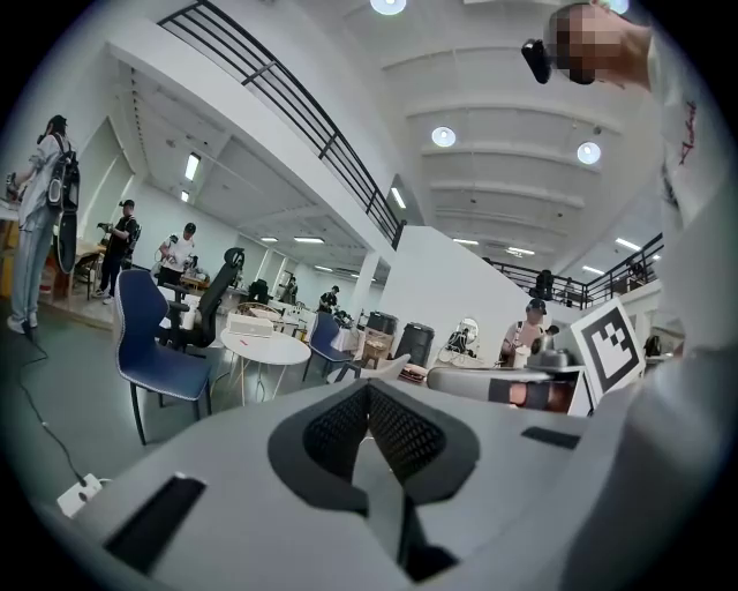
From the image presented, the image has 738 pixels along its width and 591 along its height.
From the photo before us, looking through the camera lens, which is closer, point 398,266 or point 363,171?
point 363,171

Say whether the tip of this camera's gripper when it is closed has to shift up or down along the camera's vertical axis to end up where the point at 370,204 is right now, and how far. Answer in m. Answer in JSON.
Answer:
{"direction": "up", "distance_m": 2.017}

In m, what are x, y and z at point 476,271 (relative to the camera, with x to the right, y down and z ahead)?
(2.535, -0.560, 3.696)

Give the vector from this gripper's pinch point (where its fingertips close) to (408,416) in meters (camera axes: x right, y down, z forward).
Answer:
(0.011, 0.003, -0.039)

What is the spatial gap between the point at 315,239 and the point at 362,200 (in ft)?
5.061

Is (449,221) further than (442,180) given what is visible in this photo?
Yes

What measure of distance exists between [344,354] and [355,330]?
553 mm

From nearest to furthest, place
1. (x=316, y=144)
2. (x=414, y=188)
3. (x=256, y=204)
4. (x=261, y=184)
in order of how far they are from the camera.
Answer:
1. (x=316, y=144)
2. (x=261, y=184)
3. (x=256, y=204)
4. (x=414, y=188)

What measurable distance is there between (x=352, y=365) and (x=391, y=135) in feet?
15.849

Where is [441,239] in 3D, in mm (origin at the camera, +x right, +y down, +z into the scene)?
(1882, -1466, 4238)

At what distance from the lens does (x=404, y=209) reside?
5.928m

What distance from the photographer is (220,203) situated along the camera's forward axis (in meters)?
3.806

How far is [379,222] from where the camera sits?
4.008m

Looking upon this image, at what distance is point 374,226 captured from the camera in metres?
3.570

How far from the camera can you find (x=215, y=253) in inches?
188.73

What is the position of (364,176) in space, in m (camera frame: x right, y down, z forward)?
(-0.081, -2.493, 3.213)

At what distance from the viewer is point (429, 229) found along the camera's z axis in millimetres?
4446

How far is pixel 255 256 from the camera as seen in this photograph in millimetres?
5639

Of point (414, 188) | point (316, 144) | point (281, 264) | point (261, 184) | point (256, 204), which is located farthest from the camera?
point (281, 264)

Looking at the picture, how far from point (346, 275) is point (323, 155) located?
409.7cm

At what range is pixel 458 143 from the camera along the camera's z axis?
349.9 centimetres

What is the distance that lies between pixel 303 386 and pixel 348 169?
3.488 m

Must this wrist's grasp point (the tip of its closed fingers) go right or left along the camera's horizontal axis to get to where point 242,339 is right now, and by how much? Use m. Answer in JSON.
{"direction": "left", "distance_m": 0.647}

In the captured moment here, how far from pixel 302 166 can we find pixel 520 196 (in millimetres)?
6420

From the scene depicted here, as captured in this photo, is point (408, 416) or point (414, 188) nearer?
point (408, 416)

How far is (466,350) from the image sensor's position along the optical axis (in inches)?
120.78

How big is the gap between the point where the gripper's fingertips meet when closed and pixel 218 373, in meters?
1.943
